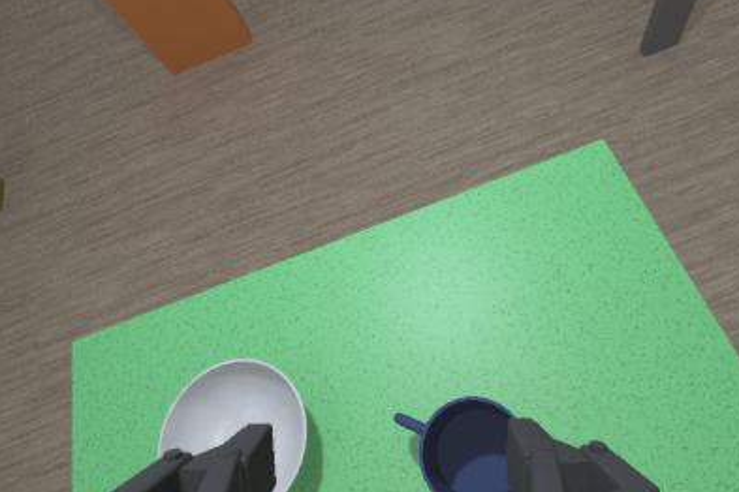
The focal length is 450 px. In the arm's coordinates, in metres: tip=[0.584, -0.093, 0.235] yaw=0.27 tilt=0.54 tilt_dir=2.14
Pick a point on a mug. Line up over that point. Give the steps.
Mug: at (465, 453)
Where the gripper would land: (467, 453)
Offset right in the image: about -0.002 m
Offset up in the image: about 0.000 m
Image right, in the arm's axes = (cos(yaw), sin(yaw)) = (cos(0.27), sin(0.27)) = (0.964, 0.267)
Image up, in the arm's axes = (-sin(yaw), cos(yaw)) = (-0.267, 0.964)
Move = offset right * image right + offset up * image up = -0.002 * (0.964, 0.267) + 0.000 * (-0.267, 0.964) = (-0.002, -0.001) m
Target = tip + move = (0.584, -0.093) + (-0.002, -0.001) = (0.582, -0.094) m
Distance to move = sqrt((-0.002)^2 + (-0.001)^2) = 0.002 m
Already lined up (within 0.02 m)? 0.002 < 0.02, so yes
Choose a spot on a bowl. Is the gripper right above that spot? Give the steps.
Bowl: at (232, 408)
Where the gripper would land: (467, 453)
Offset right in the image: about -0.258 m
Offset up in the image: about 0.051 m
Image right, in the arm's axes = (cos(yaw), sin(yaw)) = (cos(0.27), sin(0.27)) = (0.964, 0.267)
Image up, in the arm's axes = (-sin(yaw), cos(yaw)) = (-0.267, 0.964)
Move = offset right * image right + offset up * image up = -0.258 * (0.964, 0.267) + 0.051 * (-0.267, 0.964) = (-0.262, -0.020) m
Target = tip + move = (0.584, -0.093) + (-0.262, -0.020) = (0.322, -0.113) m
Distance to move = sqrt((-0.262)^2 + (-0.020)^2) = 0.263 m
Lined up (within 0.02 m)? 0.263 >= 0.02, so no
